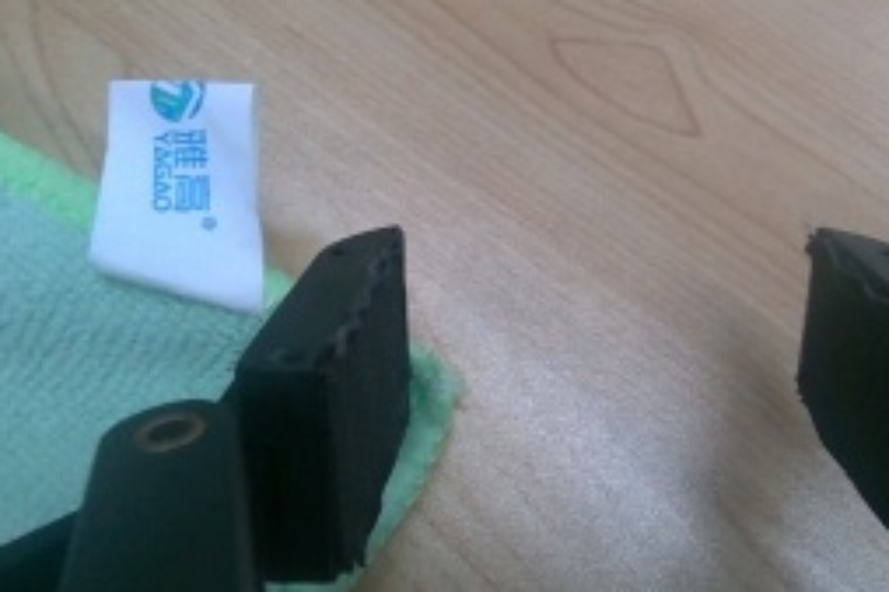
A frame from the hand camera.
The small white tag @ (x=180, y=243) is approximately 2.2 centimetres in width.
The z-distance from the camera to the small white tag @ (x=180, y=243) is 10.9 centimetres.
